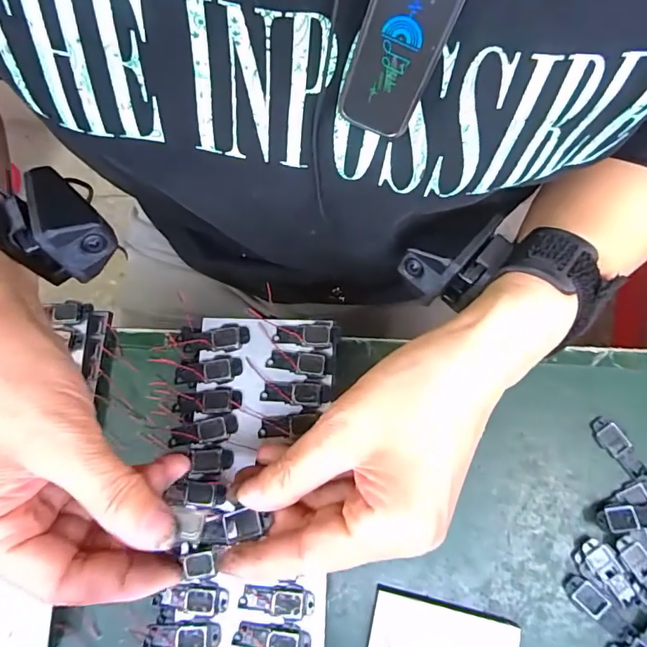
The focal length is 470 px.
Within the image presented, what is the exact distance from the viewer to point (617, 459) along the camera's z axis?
0.287m

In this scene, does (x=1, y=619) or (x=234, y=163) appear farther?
(x=1, y=619)

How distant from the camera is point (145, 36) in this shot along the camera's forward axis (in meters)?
0.170

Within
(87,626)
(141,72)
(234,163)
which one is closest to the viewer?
(141,72)

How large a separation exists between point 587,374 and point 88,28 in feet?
1.029

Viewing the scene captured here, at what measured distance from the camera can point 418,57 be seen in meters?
0.154

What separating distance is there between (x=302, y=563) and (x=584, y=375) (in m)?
0.216

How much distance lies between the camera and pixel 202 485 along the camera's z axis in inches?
10.42

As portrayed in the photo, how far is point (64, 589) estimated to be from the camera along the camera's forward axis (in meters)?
0.176

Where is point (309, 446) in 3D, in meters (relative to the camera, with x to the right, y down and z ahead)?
(-0.006, 0.052, 0.200)

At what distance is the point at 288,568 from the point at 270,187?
0.544ft

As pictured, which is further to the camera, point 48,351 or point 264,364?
point 264,364

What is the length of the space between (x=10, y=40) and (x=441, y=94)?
15.9 cm

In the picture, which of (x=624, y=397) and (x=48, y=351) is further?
(x=624, y=397)

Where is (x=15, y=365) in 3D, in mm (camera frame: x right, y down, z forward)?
(-117, 16, 180)

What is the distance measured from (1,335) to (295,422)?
0.150 meters

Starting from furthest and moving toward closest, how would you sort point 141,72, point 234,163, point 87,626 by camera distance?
point 87,626, point 234,163, point 141,72

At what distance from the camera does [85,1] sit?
0.162 metres

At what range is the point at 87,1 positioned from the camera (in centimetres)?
16.2

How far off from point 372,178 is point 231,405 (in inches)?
5.94

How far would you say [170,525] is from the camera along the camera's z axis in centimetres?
18.9

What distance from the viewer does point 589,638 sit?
26.6 cm

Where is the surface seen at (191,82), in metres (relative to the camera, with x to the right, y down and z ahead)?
(-0.051, -0.094, 0.183)
